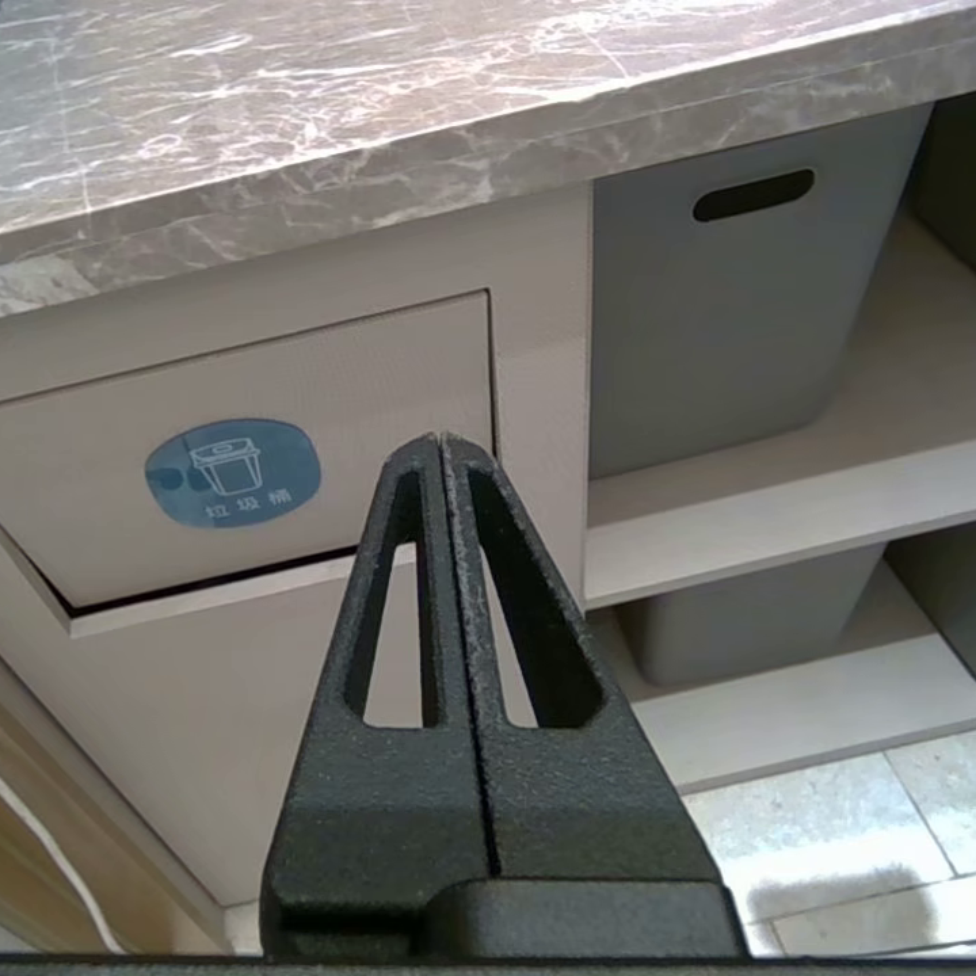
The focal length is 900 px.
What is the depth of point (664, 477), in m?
0.76
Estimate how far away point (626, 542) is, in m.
0.73
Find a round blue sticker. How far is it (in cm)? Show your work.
Position in the image: (232, 472)
Edges: (150, 490), (317, 456)
Size in pixels = √((317 − 150)² + (490 − 456)²) = 170 px
Physical size ≈ 9.9 cm
Distance from the camera = focal length × physical size / size in pixels = 900 × 9.9 / 170 = 52.4 cm
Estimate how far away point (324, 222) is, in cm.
36.6
